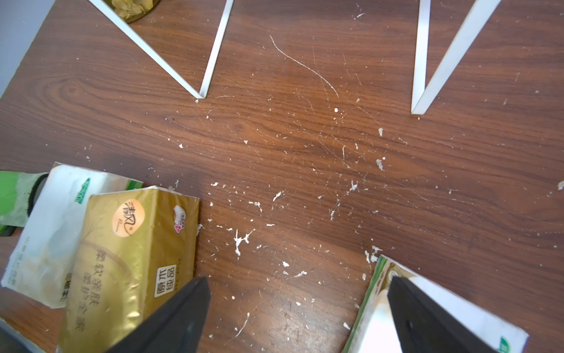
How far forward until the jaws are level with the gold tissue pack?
63 millimetres
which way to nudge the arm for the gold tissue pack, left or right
Left
